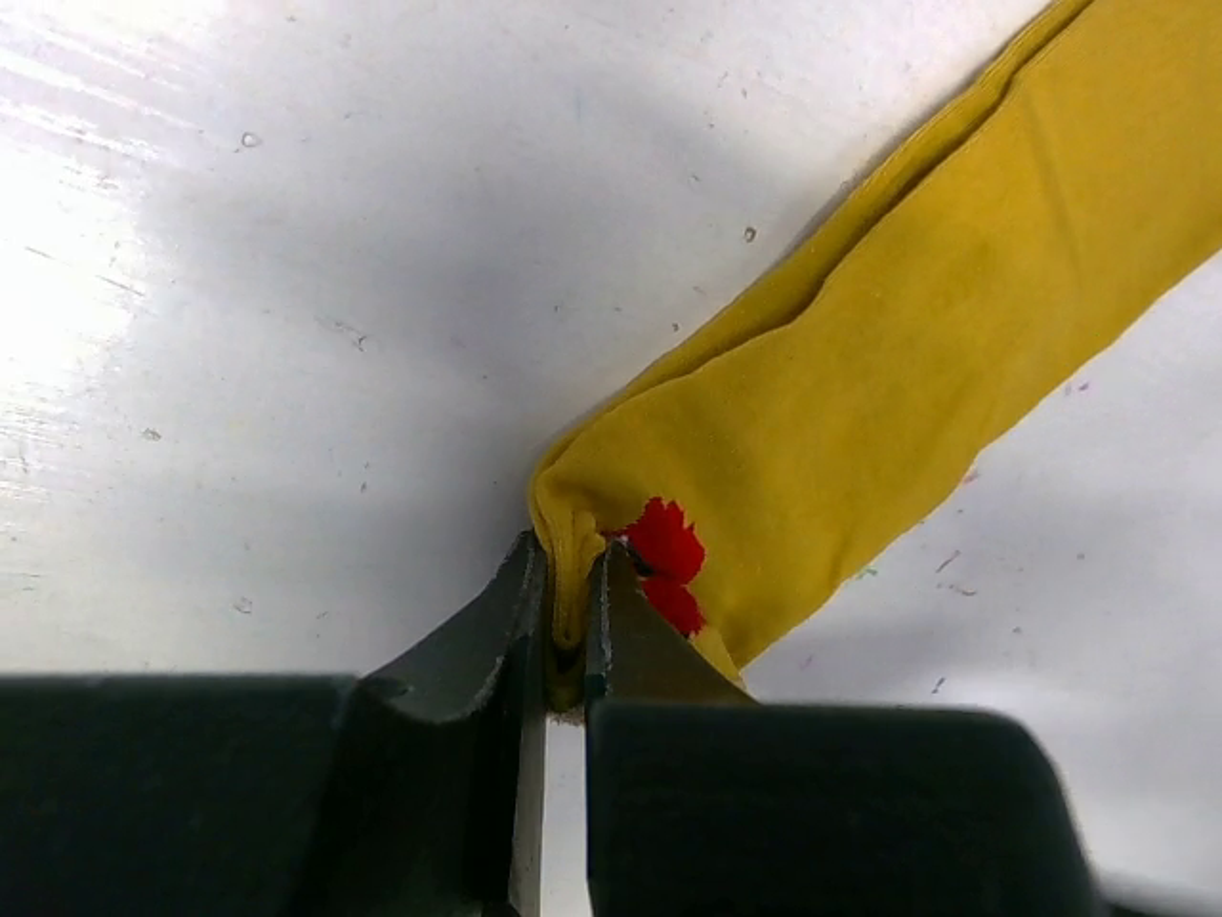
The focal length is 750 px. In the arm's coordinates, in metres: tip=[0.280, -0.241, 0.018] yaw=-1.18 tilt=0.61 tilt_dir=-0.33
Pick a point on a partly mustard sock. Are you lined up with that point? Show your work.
Partly mustard sock: at (829, 409)
Spot straight below the gripper: (560, 528)
Error right in the image ≈ 0.057 m
Error up in the image ≈ 0.023 m
Image right, in the arm's axes = (cos(yaw), sin(yaw)) = (cos(-1.18), sin(-1.18)) = (0.381, -0.925)
Image up, in the arm's axes = (-sin(yaw), cos(yaw)) = (0.925, 0.381)
Move = error right × image right + error up × image up = 0.057 × (0.381, -0.925) + 0.023 × (0.925, 0.381) = (0.043, -0.044) m
Target = tip + move = (0.280, -0.241) + (0.043, -0.044) = (0.323, -0.285) m
Distance to move = √(0.043² + (-0.044)²) = 0.062 m
Lined up (within 0.02 m)? 0.062 ≥ 0.02, so no
